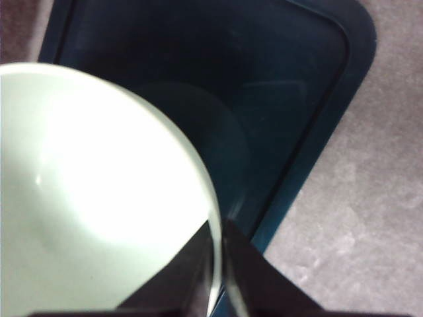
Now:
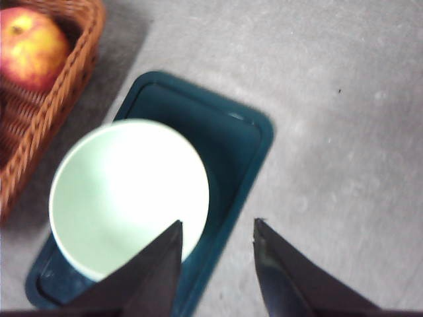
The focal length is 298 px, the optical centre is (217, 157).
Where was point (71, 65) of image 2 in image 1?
out of view
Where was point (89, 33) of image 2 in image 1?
out of view
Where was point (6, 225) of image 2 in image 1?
out of view
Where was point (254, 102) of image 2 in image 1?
out of view
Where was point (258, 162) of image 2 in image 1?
[333, 114]
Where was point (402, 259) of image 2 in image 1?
out of view
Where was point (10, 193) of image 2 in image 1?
out of view
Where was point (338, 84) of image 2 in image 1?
out of view
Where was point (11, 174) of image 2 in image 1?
out of view
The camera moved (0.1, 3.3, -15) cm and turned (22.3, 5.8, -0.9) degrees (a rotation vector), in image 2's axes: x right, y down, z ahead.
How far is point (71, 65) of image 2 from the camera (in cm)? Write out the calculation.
Match in image 1: out of view, so can't triangulate
Estimated depth ≈ 27.4 cm
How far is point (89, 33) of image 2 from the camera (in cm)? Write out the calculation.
Match in image 1: out of view, so can't triangulate
Estimated depth ≈ 28.0 cm
